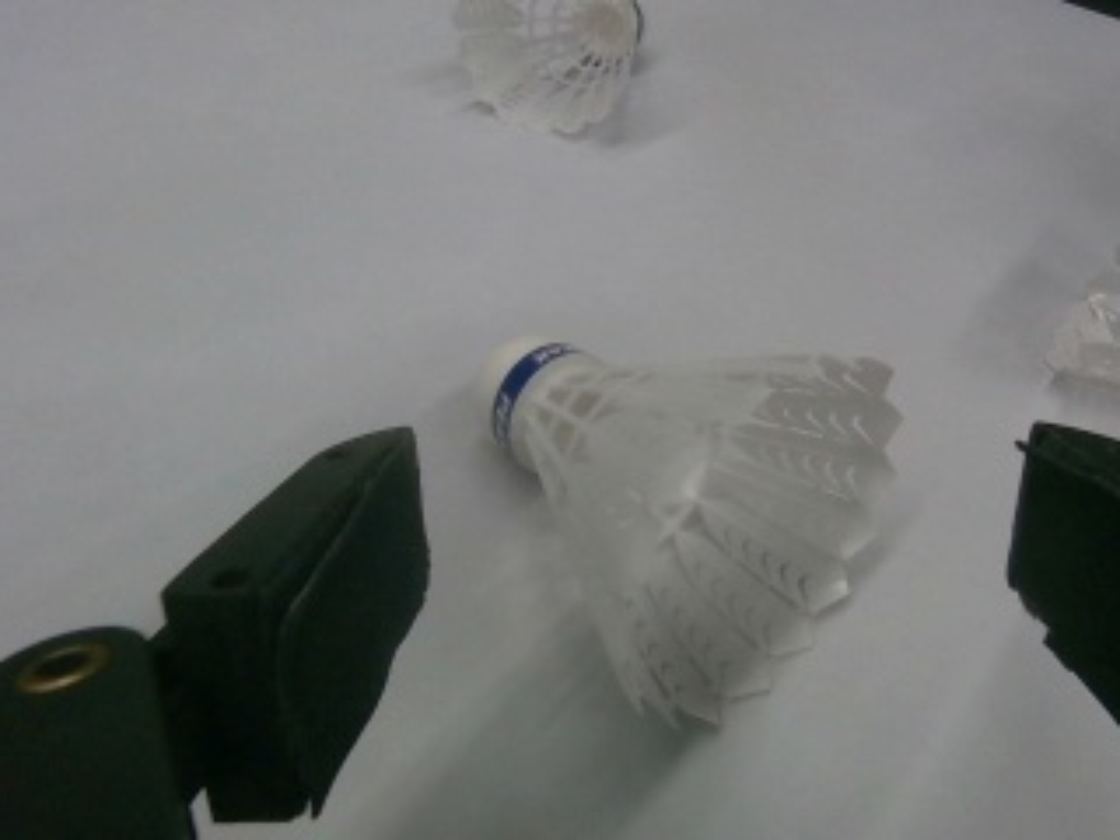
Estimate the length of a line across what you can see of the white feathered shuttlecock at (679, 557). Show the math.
True size ≈ 5.8 cm
Edges: (670, 719), (691, 366)
Apparent size = √((691 - 670)² + (719 - 366)²) = 354 px
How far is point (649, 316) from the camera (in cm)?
20.0
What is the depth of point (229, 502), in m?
0.151
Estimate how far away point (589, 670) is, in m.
0.134
